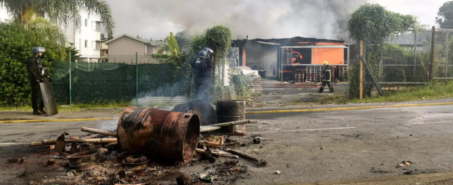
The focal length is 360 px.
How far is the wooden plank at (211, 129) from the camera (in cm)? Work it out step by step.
Opposite edges: (199, 129), (220, 128)
Actual span ≈ 35.3 cm
Span in pixels = sqrt((220 - 199)^2 + (129 - 128)^2) = 21 px
Depth = focal length * actual span / span in pixels = 360 * 35.3 / 21 = 605.1 cm
